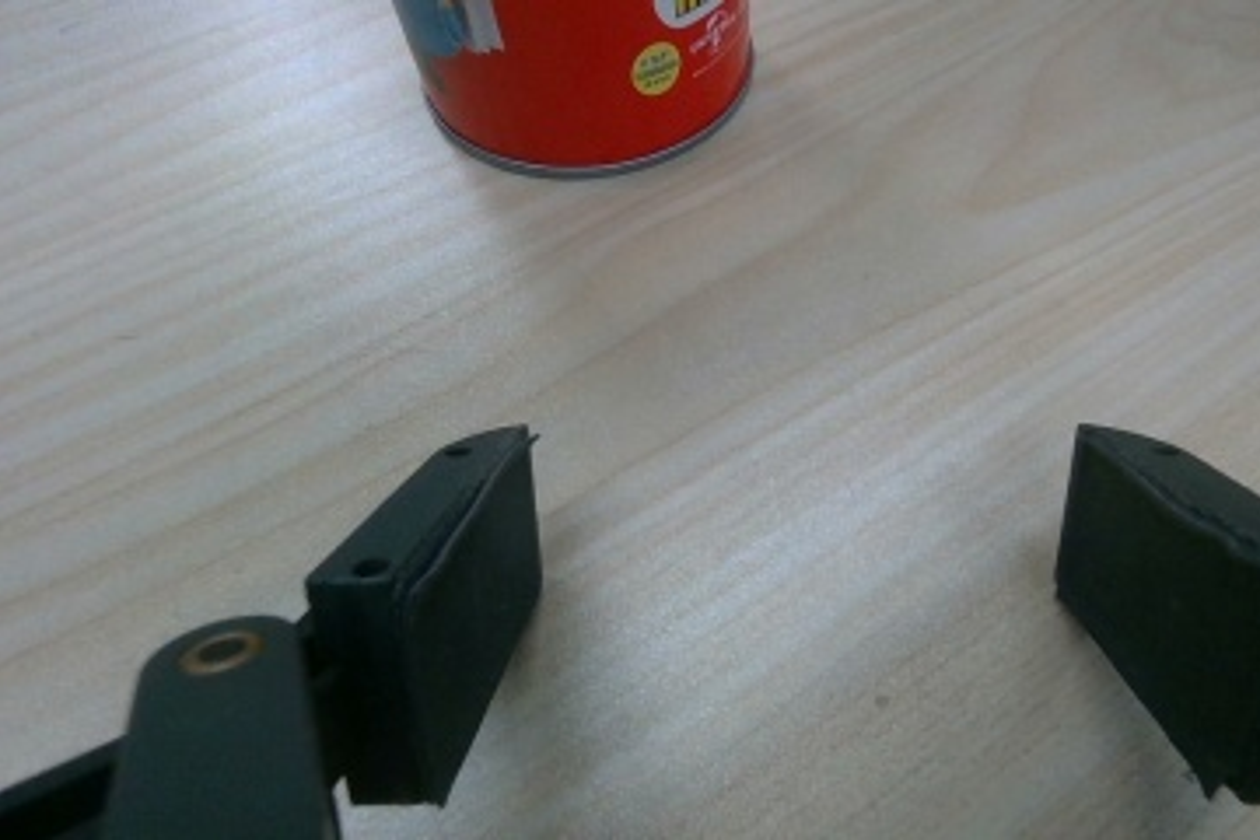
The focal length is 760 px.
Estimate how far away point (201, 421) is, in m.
0.120
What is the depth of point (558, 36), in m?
0.121
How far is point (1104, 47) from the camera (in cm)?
16.9
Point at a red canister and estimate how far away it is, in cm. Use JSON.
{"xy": [582, 82], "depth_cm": 12.8}
